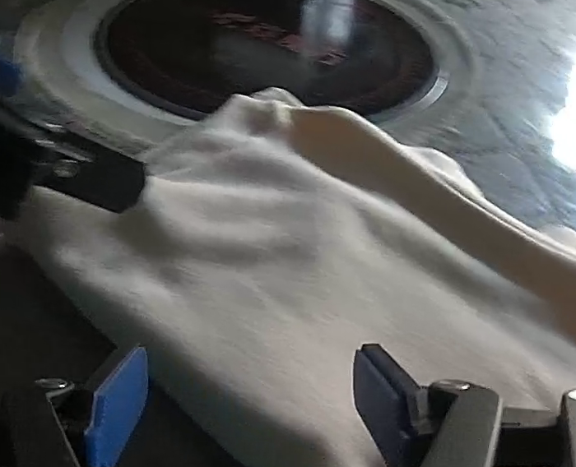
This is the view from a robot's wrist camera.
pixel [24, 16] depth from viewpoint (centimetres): 38.9
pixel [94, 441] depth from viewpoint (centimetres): 8.7
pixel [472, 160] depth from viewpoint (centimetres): 31.2
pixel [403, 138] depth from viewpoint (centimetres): 32.0
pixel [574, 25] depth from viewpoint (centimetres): 48.8
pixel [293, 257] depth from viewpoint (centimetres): 21.4
